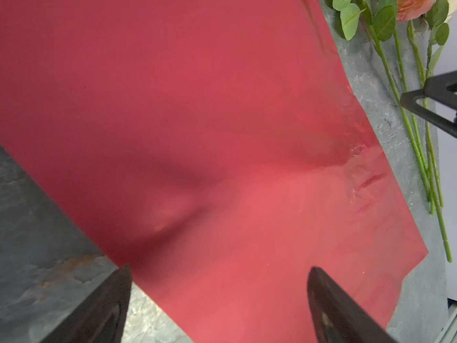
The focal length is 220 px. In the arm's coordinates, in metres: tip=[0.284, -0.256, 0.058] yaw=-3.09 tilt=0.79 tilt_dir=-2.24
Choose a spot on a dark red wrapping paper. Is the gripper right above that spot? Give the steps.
Dark red wrapping paper: at (158, 87)
Where the gripper would land: (169, 255)
Offset right in the picture ≈ -0.010 m
Offset up in the picture ≈ 0.094 m
Picture right, in the arm's axes = (cos(yaw), sin(yaw)) = (cos(-3.09), sin(-3.09)) = (-0.999, -0.052)
Picture up, in the arm's axes = (-sin(yaw), cos(yaw)) = (0.052, -0.999)
Move = offset right × picture right + offset up × picture up = -0.010 × (-0.999, -0.052) + 0.094 × (0.052, -0.999) = (0.015, -0.093) m
Goal = tip + move = (0.284, -0.256) + (0.015, -0.093) = (0.299, -0.349) m
Length of the move = √(0.015² + (-0.093)²) = 0.094 m
Lined up (within 0.02 m)? 0.094 ≥ 0.02, so no
